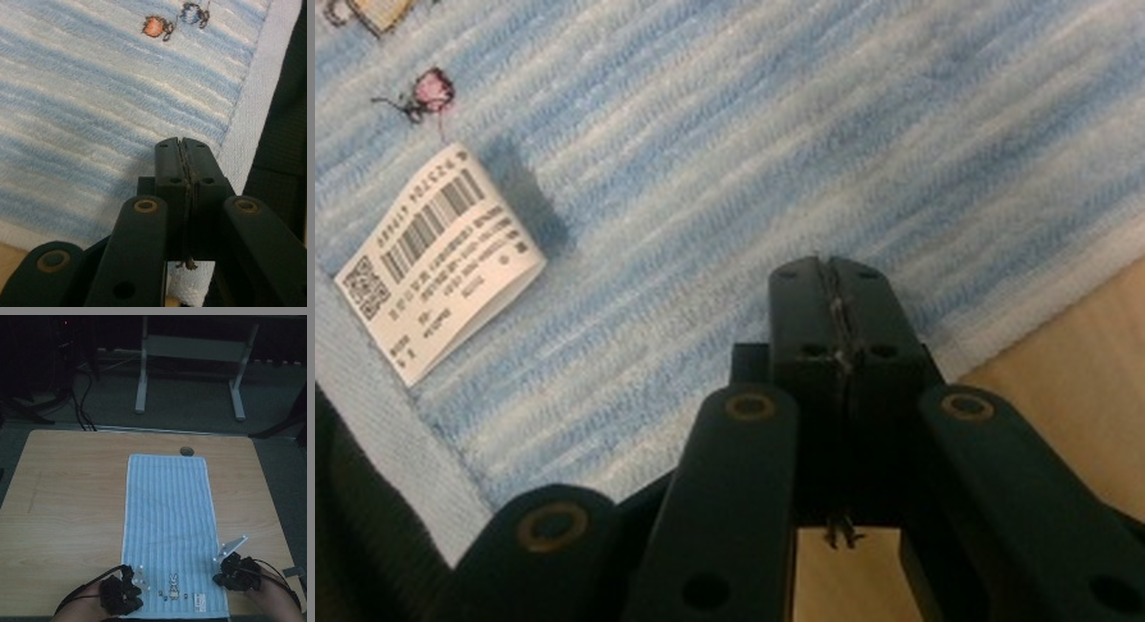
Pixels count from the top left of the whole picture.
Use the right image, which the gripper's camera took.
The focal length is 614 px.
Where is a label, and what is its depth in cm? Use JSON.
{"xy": [440, 254], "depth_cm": 13.5}
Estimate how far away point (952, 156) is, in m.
0.132
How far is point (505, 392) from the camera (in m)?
0.143
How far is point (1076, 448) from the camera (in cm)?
12.9
